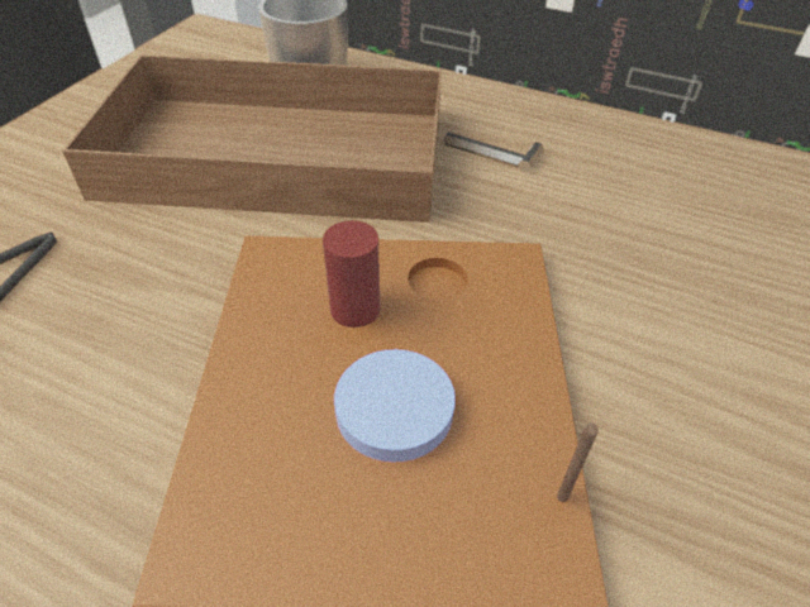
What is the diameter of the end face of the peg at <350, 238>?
~2.5 cm.
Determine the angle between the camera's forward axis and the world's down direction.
~43 deg.
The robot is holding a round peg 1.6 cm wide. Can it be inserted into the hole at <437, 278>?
Yes.
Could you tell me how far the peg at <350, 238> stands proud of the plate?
~4.7 cm.
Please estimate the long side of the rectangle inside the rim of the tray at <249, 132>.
~21.0 cm.
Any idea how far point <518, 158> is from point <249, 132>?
~18.7 cm.
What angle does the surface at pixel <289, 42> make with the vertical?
~2 deg.
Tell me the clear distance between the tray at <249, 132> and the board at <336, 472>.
~2.7 cm.
